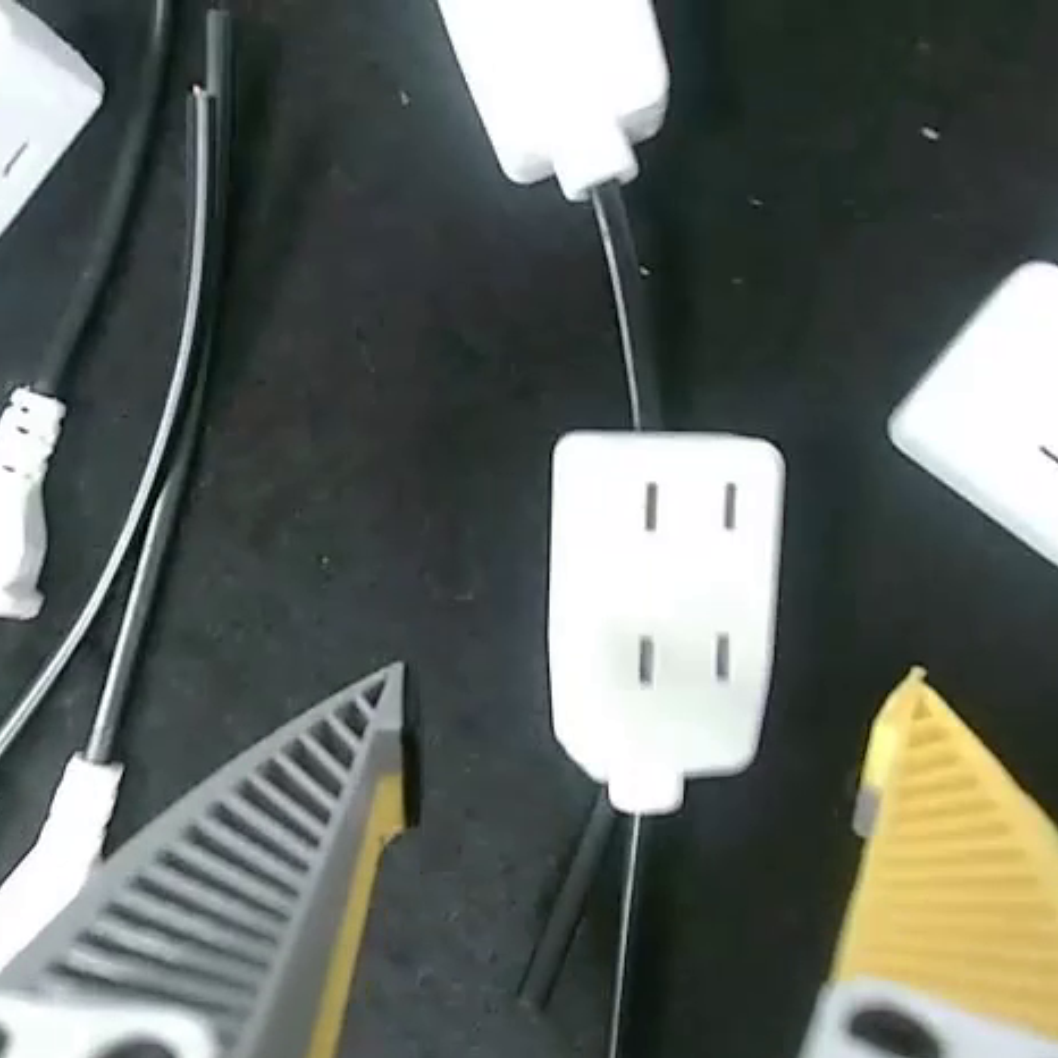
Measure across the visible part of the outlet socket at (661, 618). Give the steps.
Actual size ≈ 5.2 cm
Opposite edges: (652, 814), (670, 433)
Size in the image = √((670 − 652)² + (814 − 433)²) = 381 px
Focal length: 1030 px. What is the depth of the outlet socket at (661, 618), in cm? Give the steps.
Depth = focal length × actual size ÷ size in the image = 1030 × 5.2 ÷ 381 = 14.1 cm
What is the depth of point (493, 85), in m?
0.15
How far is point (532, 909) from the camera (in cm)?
17.0
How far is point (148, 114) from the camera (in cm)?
18.0
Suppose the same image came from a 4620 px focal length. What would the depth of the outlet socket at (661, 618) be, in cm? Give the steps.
Depth = focal length × actual size ÷ size in the image = 4620 × 5.2 ÷ 381 = 63.1 cm
